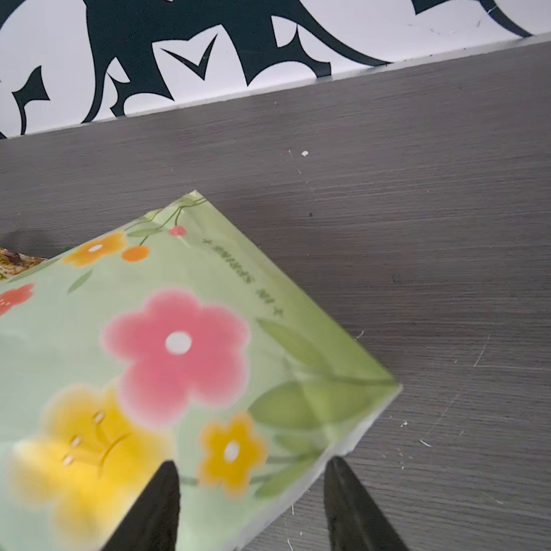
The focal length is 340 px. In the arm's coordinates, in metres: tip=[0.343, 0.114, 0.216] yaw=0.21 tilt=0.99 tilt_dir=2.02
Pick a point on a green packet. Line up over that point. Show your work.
Green packet: at (220, 387)
Where the gripper would land: (334, 467)
Offset right in the image ~ -0.041 m
Offset up in the image ~ 0.036 m
Image right, in the arm's axes = (cos(yaw), sin(yaw)) = (cos(0.21), sin(0.21)) = (0.978, 0.208)
Image up, in the arm's axes = (-sin(yaw), cos(yaw)) = (-0.208, 0.978)
Move = offset right * image right + offset up * image up = -0.041 * (0.978, 0.208) + 0.036 * (-0.208, 0.978) = (-0.048, 0.027) m
New position = tip + move = (0.343, 0.114) + (-0.048, 0.027) = (0.295, 0.141) m
Length of the move = sqrt((-0.048)**2 + 0.027**2) = 0.055 m
Already lined up (within 0.02 m)? 0.055 >= 0.02, so no
